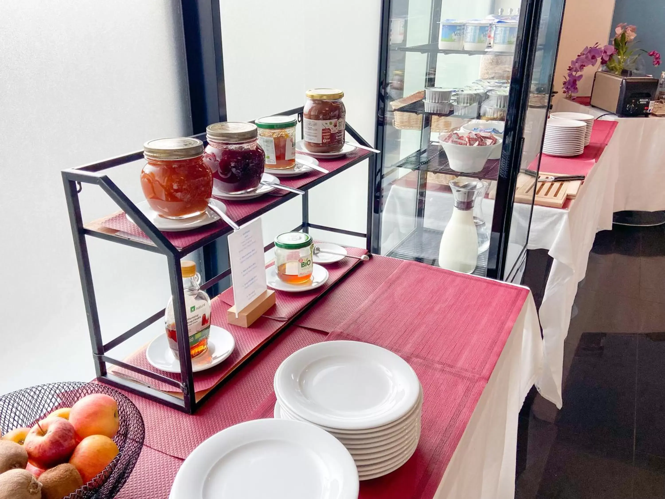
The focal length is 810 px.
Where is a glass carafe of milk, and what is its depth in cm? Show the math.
Position in the image: (461, 229)
Edges: (457, 271), (467, 178)
Size in the image = sqrt((467 - 457)**2 + (271 - 178)**2) = 94 px
Real size ~ 23.3 cm
Distance from the camera = focal length * real size / size in the image = 810 * 23.3 / 94 = 200.8 cm
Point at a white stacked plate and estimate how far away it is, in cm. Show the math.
Position in the image: (355, 401)
Edges: (287, 357), (417, 441)
Size in the image = sqrt((417 - 287)**2 + (441 - 357)**2) = 155 px
Real size ~ 23.6 cm
Distance from the camera = focal length * real size / size in the image = 810 * 23.6 / 155 = 123.3 cm
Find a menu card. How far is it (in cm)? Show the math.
Position in the image: (247, 263)
Edges: (237, 316), (249, 222)
Size in the image = sqrt((249 - 237)**2 + (316 - 222)**2) = 95 px
Real size ~ 17.4 cm
Distance from the camera = focal length * real size / size in the image = 810 * 17.4 / 95 = 148.4 cm
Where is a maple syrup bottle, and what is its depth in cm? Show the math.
Position in the image: (193, 313)
Edges: (191, 261), (191, 357)
Size in the image = 357 - 261 = 96 px
Real size ~ 15.8 cm
Distance from the camera = focal length * real size / size in the image = 810 * 15.8 / 96 = 133.3 cm
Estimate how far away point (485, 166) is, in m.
2.038
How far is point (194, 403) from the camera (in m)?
1.311
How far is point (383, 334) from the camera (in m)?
1.523
